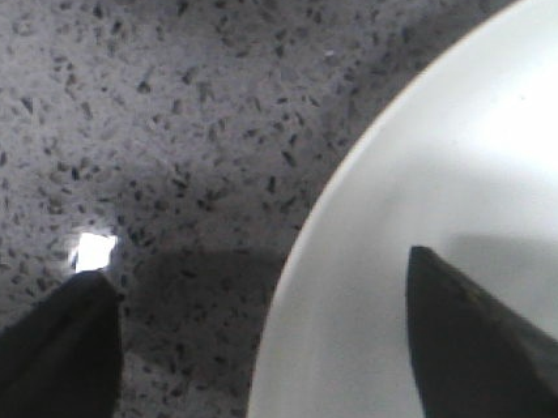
Question: Checking: how far is the spot at 354,267 from my camera right now?
Answer: 0.127 metres.

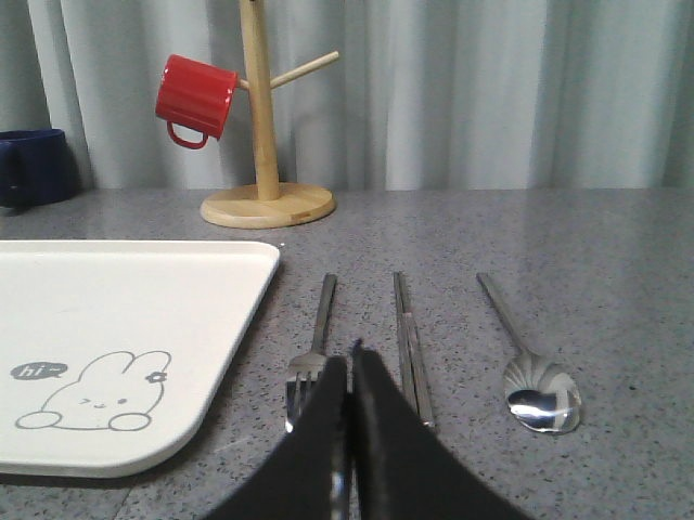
Question: Checking: how far is the spot at 641,23 from my camera right now?
Answer: 0.579 metres.

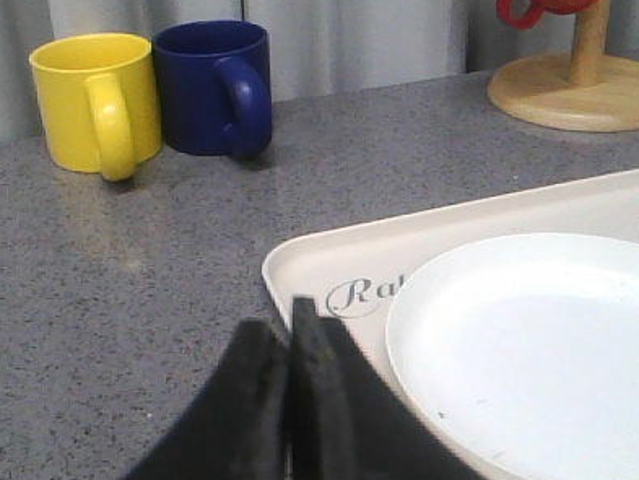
Question: Checking: how far is the spot at 412,301 from my camera right now?
Answer: 0.413 metres.

